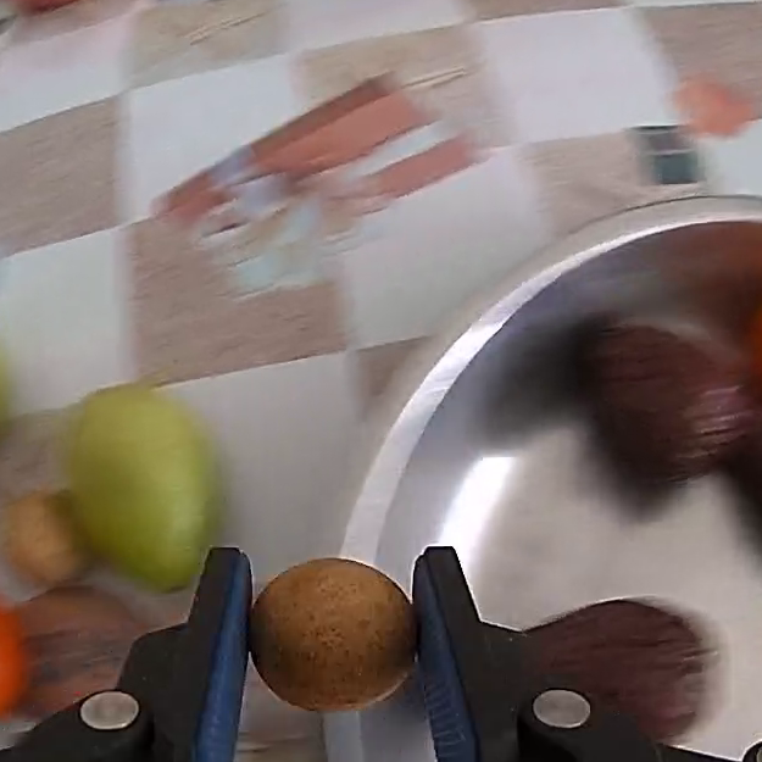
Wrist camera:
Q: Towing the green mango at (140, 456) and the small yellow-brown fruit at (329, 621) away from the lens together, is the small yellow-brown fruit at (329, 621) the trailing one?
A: yes
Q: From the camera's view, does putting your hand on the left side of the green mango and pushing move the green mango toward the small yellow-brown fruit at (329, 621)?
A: yes
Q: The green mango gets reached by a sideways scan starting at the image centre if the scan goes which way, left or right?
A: left
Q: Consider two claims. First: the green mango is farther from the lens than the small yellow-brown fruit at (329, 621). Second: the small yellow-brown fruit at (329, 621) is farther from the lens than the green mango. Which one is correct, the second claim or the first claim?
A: the first claim
